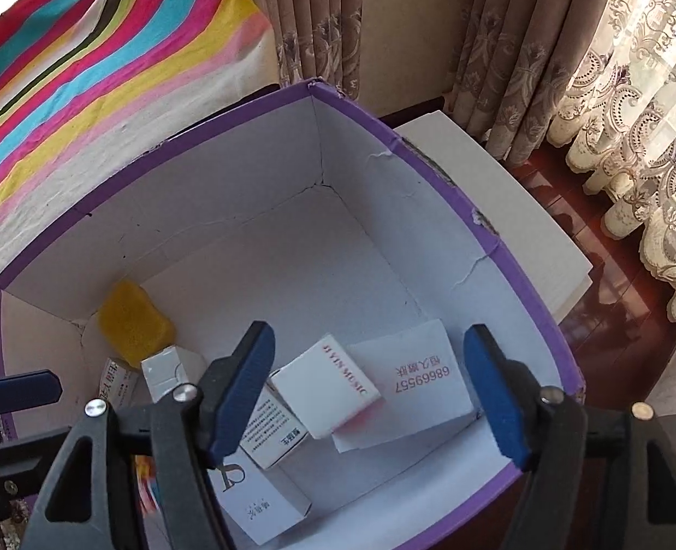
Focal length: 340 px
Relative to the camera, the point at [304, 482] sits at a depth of 0.21 m.
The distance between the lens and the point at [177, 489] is 0.05 m.
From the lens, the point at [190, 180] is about 0.21 m away.
